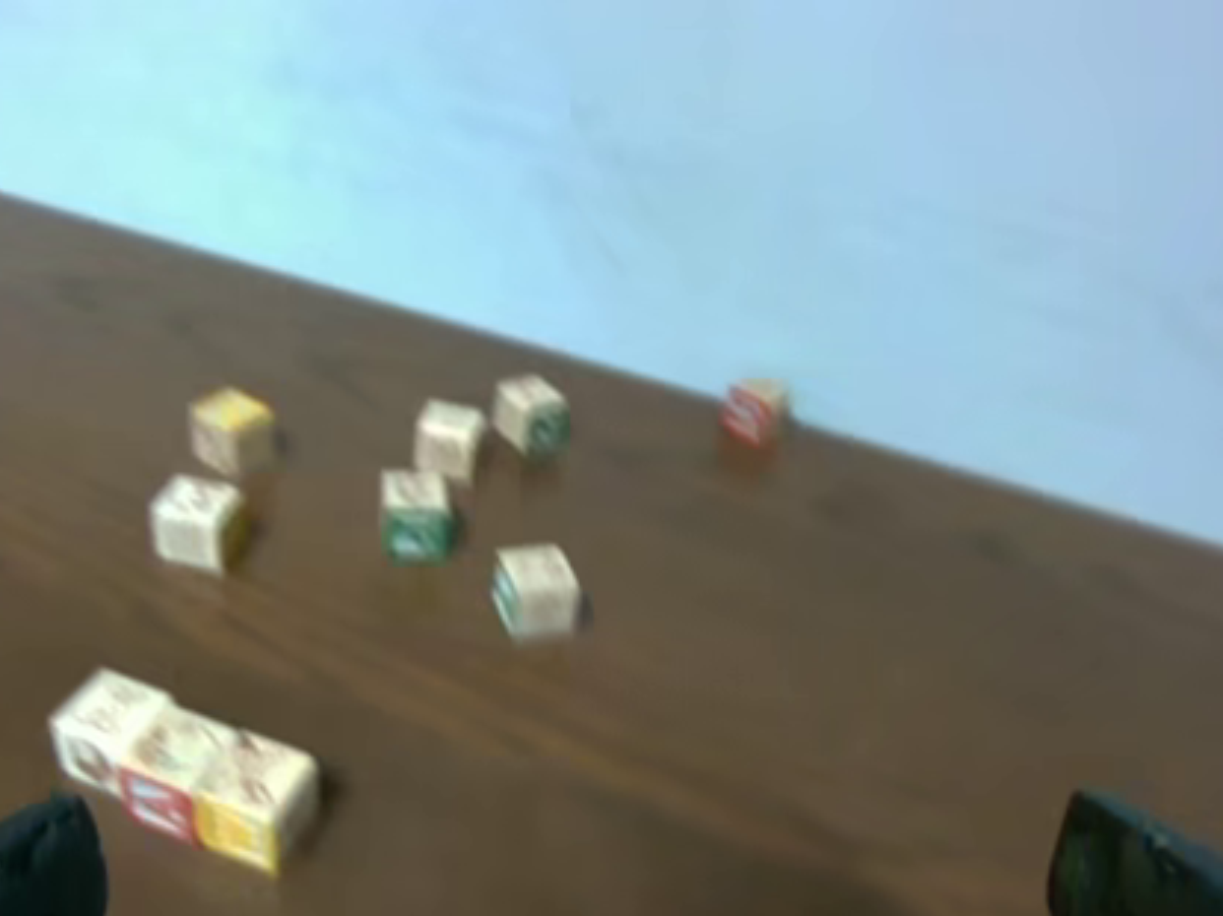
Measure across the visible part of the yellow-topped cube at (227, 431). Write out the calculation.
True size ~ 4.0 cm
Edge pixels: (193, 431), (273, 431)
Size in the image = 273 - 193 = 80 px
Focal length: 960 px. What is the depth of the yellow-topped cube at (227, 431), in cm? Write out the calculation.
Depth = focal length * true size / size in the image = 960 * 4.0 / 80 = 48.0 cm
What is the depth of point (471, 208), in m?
0.638
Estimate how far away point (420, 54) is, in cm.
59.6
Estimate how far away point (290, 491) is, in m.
0.504
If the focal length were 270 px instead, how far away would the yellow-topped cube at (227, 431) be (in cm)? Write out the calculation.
Depth = focal length * true size / size in the image = 270 * 4.0 / 80 = 13.5 cm
